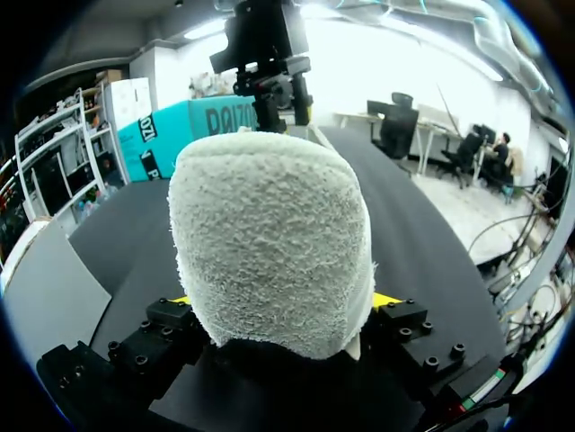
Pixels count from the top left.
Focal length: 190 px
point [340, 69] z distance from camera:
2.1 m
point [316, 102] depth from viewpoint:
2.5 m
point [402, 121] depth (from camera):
1.6 m
